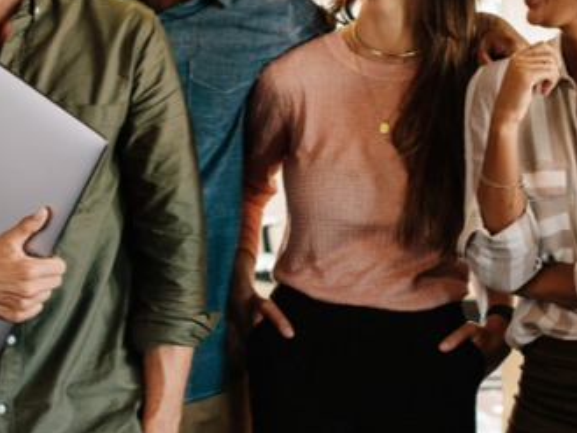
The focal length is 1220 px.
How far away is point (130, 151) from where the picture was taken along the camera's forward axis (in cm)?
161

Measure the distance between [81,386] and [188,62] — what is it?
670 millimetres

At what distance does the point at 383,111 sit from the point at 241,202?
0.29 meters

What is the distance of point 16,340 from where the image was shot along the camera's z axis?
1.55m

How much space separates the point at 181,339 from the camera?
1.62m

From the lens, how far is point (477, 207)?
6.13 ft

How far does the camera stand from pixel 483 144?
1.89 metres

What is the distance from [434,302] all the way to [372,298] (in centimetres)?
10

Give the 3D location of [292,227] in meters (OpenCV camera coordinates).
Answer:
(0.00, 0.02, 2.04)

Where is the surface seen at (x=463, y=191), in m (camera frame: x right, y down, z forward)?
(0.28, -0.04, 1.99)

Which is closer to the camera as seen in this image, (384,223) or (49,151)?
(49,151)

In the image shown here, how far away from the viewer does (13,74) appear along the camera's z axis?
1.48 metres

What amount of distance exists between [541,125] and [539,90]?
0.33ft

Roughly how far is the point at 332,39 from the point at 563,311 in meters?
0.57

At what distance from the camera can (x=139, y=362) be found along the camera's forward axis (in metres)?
1.66

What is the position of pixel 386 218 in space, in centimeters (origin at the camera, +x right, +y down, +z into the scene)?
(15, 0, 197)

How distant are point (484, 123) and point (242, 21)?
0.45 metres

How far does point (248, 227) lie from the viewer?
216 cm

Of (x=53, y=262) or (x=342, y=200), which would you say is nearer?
(x=53, y=262)

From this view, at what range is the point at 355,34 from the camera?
2.07 meters

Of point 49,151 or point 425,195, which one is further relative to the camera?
point 425,195
